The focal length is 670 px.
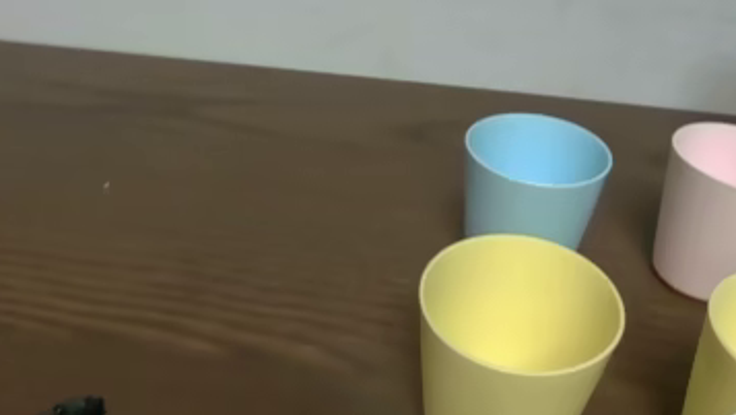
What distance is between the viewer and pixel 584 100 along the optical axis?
23.08 inches

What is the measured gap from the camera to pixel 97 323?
13.44 inches

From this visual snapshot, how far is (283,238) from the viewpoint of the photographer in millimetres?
406

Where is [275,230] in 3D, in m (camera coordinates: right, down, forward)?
(-0.055, 0.013, 0.411)

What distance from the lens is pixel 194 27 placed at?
60.0 cm

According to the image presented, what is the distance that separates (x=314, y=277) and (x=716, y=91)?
404 mm

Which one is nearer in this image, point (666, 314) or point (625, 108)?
point (666, 314)

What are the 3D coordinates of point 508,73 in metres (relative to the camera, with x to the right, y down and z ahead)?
(0.124, -0.118, 0.579)

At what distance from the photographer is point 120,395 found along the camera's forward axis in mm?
306

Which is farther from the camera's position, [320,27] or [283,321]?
[320,27]

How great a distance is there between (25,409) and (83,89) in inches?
12.89

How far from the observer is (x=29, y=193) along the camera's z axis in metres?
0.433

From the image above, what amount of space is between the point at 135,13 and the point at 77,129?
150 millimetres

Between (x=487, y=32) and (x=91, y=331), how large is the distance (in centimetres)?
38.7

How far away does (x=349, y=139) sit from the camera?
0.510 m

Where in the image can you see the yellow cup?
[520, 358]

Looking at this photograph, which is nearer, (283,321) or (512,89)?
(283,321)

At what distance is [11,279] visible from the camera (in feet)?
1.197
